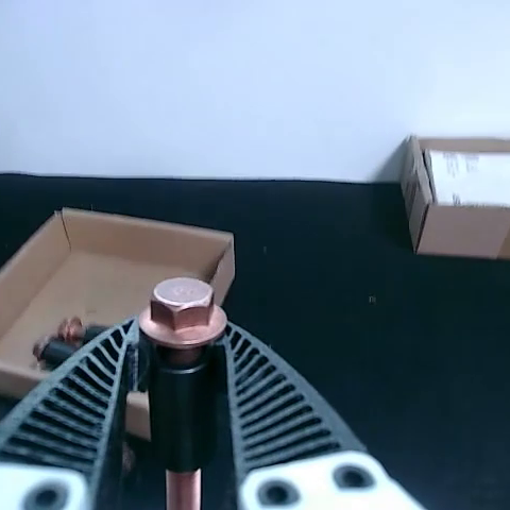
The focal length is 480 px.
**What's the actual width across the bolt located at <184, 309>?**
0.6 in

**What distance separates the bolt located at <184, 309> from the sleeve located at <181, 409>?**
1.1 in

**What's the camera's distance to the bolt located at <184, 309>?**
4.7 in

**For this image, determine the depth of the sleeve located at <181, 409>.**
4.9 in

